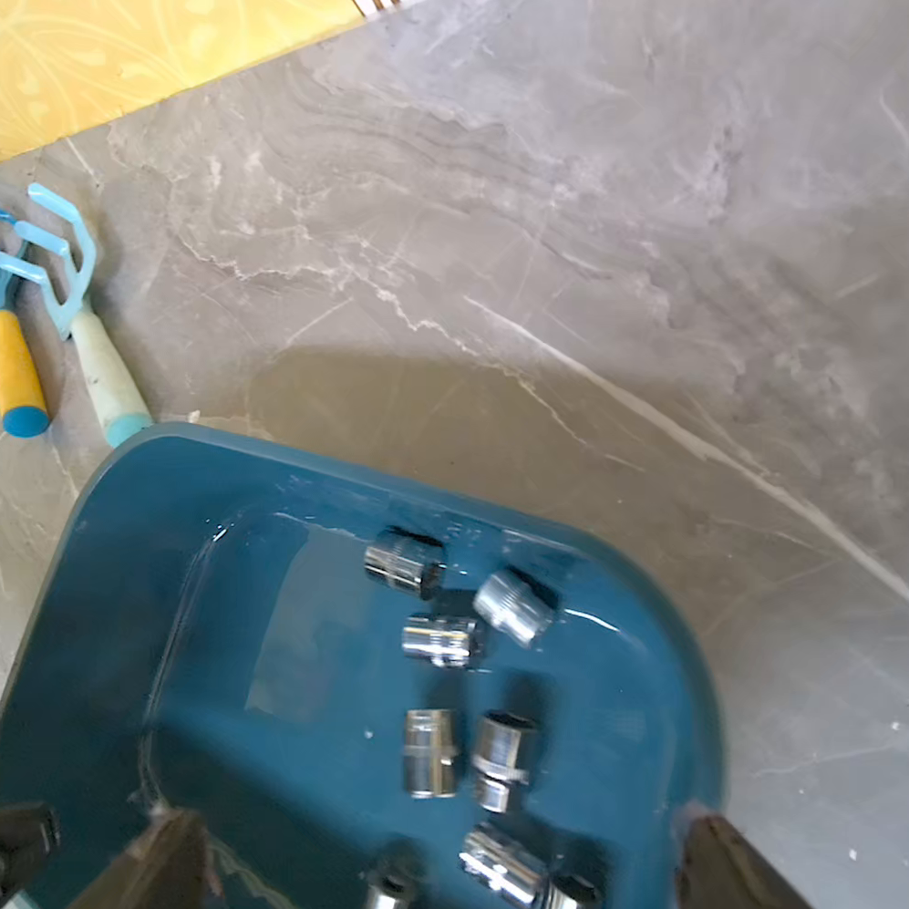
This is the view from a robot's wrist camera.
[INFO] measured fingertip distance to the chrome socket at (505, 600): 0.12 m
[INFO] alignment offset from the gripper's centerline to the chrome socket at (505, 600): right by 0.03 m, down by 0.04 m
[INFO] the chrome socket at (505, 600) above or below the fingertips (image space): above
